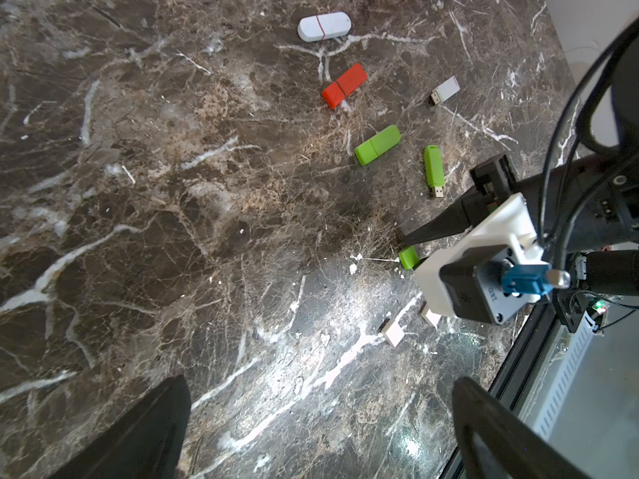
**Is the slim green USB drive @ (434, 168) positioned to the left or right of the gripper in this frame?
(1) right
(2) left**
1

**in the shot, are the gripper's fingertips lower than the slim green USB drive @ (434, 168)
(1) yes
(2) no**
1

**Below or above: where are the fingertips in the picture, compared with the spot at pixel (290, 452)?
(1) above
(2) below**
1

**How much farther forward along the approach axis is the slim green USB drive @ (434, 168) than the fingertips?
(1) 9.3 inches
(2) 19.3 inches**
1

